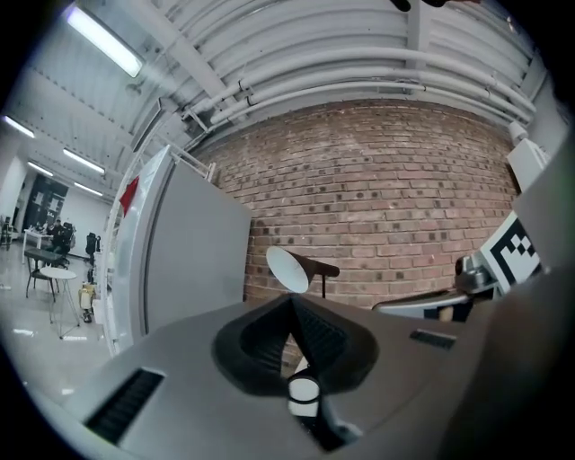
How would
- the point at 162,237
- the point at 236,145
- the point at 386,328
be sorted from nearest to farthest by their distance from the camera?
the point at 386,328 < the point at 162,237 < the point at 236,145

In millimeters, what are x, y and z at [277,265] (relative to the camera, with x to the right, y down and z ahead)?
(-31, 101, 377)

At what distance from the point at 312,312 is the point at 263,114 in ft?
5.611

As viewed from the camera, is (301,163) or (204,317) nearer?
(204,317)

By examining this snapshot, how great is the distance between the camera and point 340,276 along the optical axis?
0.598m

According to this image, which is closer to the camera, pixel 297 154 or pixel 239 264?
pixel 239 264

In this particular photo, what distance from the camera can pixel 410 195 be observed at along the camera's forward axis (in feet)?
1.823

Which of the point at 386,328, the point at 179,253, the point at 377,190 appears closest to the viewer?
the point at 386,328

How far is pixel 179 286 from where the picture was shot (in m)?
0.355

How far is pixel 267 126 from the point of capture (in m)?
1.084

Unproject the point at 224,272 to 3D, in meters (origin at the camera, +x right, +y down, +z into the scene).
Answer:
(-0.284, 0.190, 0.554)

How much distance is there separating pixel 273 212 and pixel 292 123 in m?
0.826

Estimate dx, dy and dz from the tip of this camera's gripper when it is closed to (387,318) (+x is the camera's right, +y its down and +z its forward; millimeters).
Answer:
(47, -4, -53)

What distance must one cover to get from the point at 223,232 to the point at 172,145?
835mm

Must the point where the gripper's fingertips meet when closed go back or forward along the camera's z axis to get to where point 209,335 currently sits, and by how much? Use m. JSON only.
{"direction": "back", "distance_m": 0.062}

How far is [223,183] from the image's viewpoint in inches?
41.85

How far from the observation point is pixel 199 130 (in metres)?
1.220

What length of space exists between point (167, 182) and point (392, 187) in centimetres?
97.3

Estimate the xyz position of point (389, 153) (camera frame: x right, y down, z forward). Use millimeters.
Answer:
(610, -463, 641)

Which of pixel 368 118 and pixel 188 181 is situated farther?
pixel 368 118

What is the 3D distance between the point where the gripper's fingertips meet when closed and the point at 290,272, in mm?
248

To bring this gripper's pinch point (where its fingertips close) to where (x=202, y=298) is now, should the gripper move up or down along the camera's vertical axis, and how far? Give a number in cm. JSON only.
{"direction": "down", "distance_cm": 20.9}

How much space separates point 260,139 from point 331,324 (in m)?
1.336

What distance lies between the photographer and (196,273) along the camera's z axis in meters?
0.424

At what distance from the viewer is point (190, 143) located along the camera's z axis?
1.315m

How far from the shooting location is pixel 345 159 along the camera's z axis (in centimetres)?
73.2

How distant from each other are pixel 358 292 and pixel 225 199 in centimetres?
74.7
